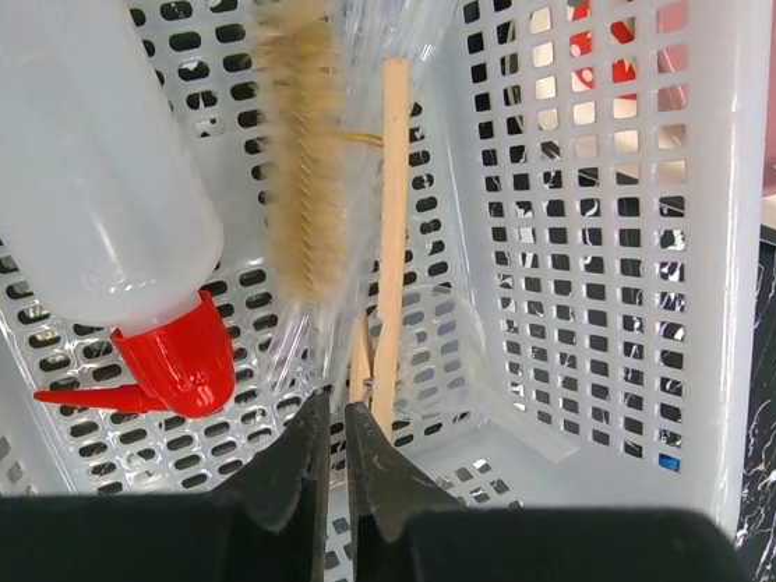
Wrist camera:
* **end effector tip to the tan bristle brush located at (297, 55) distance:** 125 millimetres
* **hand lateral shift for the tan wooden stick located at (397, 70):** right by 17 millimetres
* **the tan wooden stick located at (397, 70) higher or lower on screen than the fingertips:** higher
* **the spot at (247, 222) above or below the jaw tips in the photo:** above
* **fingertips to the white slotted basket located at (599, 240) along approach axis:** 70 millimetres
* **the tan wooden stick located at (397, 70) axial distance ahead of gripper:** 94 millimetres
